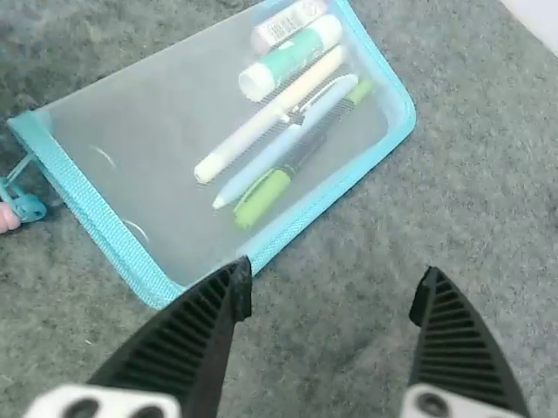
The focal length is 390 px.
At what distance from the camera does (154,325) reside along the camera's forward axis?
0.093 meters

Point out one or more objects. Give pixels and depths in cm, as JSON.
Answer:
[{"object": "pouch", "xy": [173, 165], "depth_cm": 21.9}]

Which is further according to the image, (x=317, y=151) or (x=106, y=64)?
(x=317, y=151)

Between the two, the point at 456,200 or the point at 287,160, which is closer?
the point at 287,160

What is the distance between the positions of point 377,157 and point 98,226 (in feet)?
0.582

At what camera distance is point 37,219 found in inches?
7.33

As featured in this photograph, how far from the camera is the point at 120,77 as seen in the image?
8.63 inches

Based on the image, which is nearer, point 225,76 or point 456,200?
point 225,76

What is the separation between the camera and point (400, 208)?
27.1 cm

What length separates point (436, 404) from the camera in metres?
0.072

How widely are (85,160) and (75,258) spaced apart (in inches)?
1.97

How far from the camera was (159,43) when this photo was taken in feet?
0.765

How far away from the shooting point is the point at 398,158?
0.922 ft

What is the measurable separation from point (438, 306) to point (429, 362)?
2.3 centimetres

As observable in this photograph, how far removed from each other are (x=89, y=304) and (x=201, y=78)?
140mm

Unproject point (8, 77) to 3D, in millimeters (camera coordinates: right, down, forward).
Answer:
(-140, -66, 197)

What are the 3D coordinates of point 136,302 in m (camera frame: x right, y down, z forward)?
(-0.075, 0.046, 0.195)

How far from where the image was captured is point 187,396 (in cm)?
7.8
